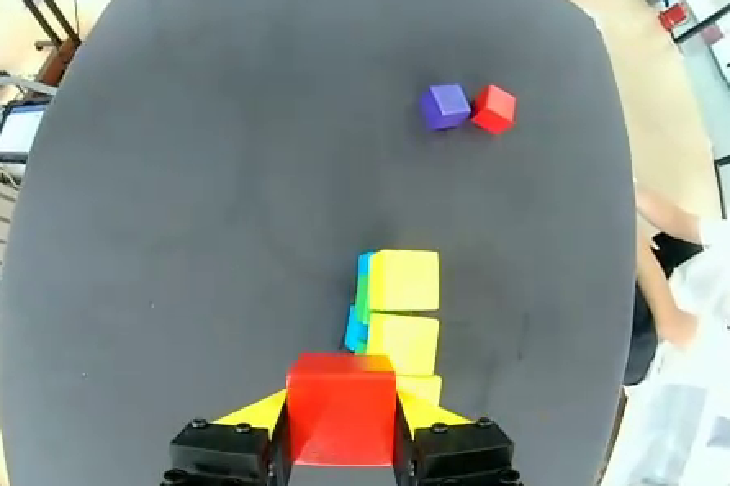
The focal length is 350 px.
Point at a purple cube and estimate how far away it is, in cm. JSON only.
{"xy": [444, 102], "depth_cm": 25.2}
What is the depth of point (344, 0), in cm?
27.8
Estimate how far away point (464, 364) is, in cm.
26.5
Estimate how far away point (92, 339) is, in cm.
21.5
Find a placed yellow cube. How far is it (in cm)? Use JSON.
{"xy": [400, 337], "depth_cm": 16.9}
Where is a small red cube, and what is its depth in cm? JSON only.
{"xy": [495, 105], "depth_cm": 26.2}
